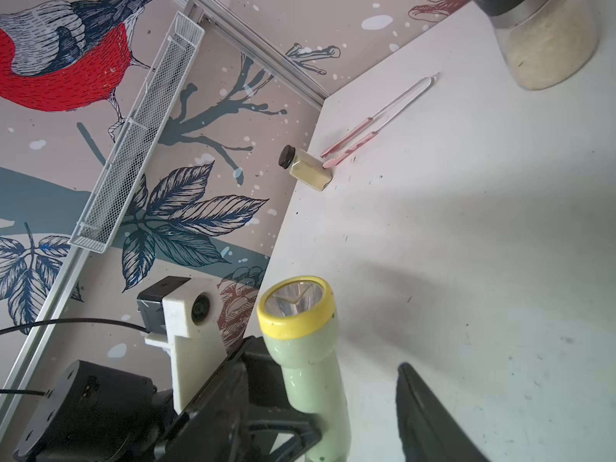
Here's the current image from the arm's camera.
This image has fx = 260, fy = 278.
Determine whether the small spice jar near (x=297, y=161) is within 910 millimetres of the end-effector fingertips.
yep
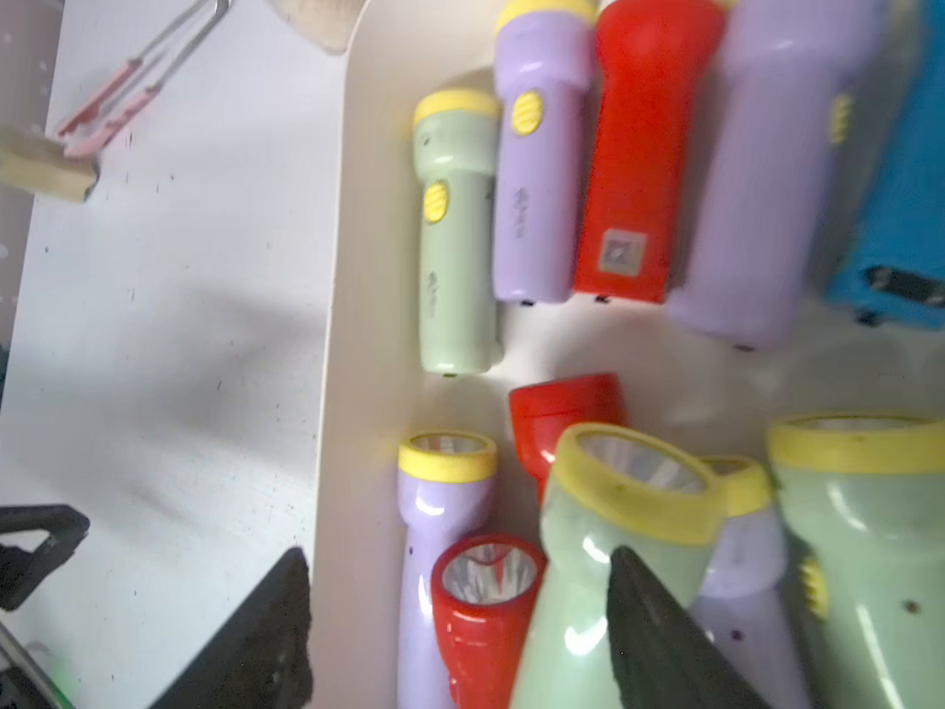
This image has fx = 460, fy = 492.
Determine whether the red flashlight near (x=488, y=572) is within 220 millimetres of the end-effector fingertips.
yep
